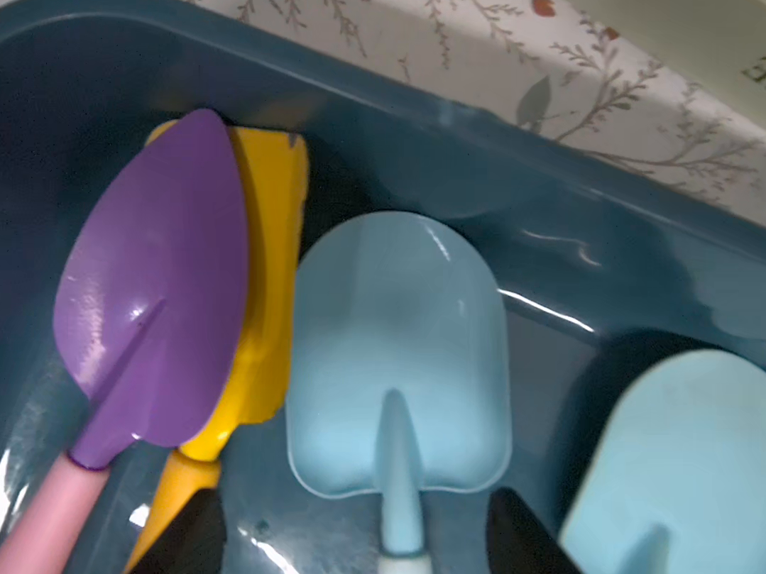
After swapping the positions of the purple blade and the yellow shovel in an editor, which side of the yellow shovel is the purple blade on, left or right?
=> right
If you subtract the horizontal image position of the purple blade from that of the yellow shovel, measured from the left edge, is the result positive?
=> yes
